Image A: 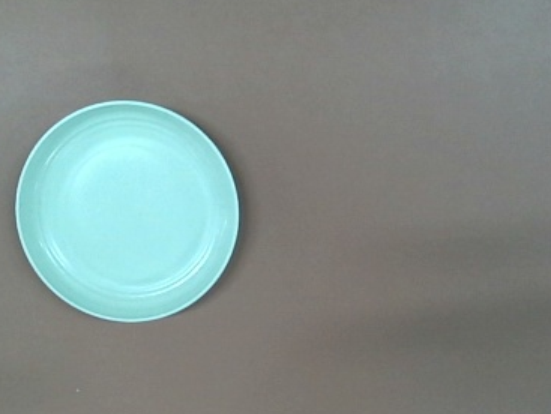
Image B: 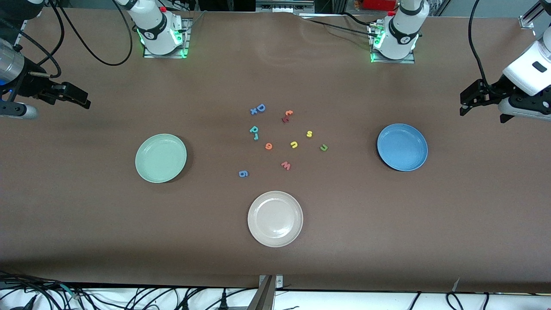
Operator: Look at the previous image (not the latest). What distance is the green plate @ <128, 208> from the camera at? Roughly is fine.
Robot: Roughly 21 inches.
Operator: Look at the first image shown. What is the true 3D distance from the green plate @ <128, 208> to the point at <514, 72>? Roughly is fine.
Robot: Roughly 14 inches.
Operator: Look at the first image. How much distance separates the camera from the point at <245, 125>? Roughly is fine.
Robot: Roughly 21 inches.
